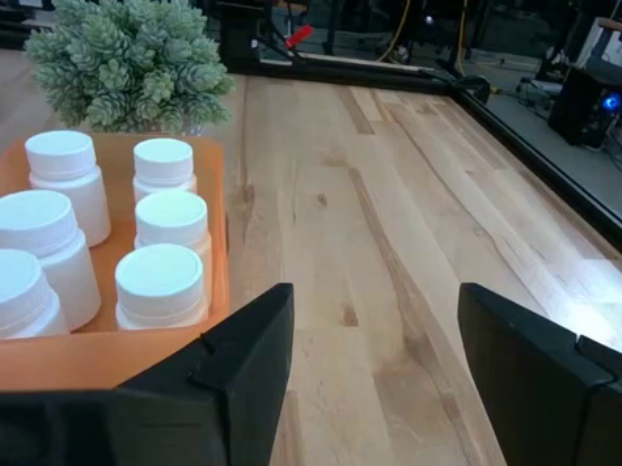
**what correction lines the end effector up with the bottle at 58,149? horizontal and vertical**
left: 18.5 centimeters, up: 1.4 centimeters

**Fingertip proximity: the cap at 29,220 or the plant at 131,76?**
the cap

